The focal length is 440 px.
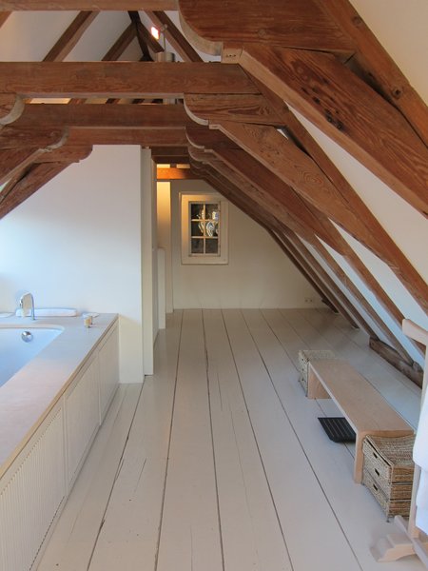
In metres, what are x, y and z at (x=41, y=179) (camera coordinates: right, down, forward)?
(-1.46, -0.90, 3.72)

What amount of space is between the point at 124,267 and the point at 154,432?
1.49 m

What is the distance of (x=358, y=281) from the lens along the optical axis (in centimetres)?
375

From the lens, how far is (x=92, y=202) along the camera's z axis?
3.85 m

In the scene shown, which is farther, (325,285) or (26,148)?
(325,285)

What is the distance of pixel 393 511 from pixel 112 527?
139 cm

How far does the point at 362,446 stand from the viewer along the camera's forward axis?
2482 millimetres

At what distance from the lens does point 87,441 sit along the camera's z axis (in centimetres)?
280

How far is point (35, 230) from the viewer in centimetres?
384

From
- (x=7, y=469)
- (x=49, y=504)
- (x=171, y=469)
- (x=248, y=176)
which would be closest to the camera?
(x=7, y=469)

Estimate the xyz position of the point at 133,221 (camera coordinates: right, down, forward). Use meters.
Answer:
(-0.71, -0.57, 3.88)

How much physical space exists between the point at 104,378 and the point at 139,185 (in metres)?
1.67

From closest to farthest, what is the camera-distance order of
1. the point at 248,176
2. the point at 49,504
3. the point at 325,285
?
the point at 49,504
the point at 248,176
the point at 325,285

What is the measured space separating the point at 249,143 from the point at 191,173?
15.0 feet

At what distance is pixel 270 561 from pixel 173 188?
6.23m

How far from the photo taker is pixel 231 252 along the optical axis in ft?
24.8

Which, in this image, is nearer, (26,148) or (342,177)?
(342,177)

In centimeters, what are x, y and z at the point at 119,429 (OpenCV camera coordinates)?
(-67, 103, 313)

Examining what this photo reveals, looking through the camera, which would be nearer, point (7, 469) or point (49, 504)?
point (7, 469)

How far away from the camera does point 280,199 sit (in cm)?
317

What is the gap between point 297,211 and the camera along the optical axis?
3117mm

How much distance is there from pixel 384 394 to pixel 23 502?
10.3 ft

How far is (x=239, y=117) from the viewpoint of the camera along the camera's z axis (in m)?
2.22
